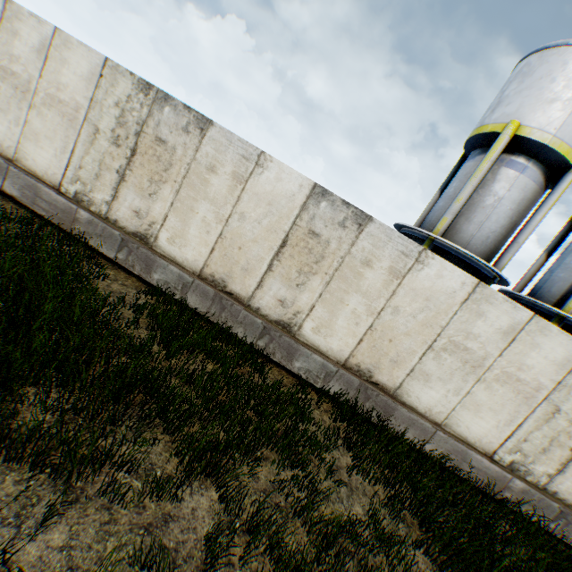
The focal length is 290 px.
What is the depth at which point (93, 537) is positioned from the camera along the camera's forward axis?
234 centimetres

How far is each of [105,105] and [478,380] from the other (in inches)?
375

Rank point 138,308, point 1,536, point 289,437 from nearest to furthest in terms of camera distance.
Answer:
point 1,536 → point 289,437 → point 138,308

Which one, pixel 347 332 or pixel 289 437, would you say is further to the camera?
pixel 347 332

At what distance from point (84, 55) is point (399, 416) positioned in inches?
391

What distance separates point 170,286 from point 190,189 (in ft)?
7.06

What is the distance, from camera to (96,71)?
5.82m

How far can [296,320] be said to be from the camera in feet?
20.1

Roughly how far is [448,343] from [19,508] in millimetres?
6467

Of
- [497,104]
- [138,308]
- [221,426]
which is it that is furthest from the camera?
[497,104]

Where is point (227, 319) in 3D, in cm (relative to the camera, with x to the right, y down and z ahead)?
(-129, 74, 630)

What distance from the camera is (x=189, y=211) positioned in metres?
6.05

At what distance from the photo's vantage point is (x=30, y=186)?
641cm

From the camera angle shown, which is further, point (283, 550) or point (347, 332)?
point (347, 332)

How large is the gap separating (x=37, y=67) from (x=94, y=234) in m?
3.56

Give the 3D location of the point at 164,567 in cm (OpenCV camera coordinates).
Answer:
(-92, 215, 218)

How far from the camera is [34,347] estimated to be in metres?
3.23

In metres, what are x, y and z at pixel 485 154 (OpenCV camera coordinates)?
(7.39, -4.88, 10.58)

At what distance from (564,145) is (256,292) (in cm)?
1182

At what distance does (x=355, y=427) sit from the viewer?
5.27 m

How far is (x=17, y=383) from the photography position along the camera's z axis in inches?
116

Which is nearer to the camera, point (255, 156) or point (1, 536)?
point (1, 536)

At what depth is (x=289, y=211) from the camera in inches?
227
